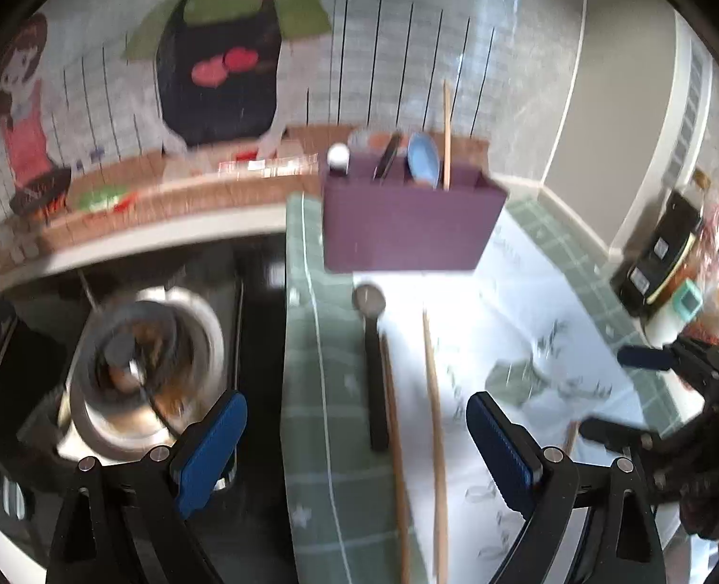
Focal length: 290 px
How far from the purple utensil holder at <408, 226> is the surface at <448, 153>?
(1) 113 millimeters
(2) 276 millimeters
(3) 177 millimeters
(1) 113 millimeters
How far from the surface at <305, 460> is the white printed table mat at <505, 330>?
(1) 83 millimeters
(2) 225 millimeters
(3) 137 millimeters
(2) 225 millimeters
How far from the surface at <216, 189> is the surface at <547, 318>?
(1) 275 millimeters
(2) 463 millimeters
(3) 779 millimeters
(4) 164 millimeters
(2) 463 millimeters
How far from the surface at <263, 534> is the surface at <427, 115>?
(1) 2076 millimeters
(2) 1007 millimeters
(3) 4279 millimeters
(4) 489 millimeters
(4) 489 millimeters
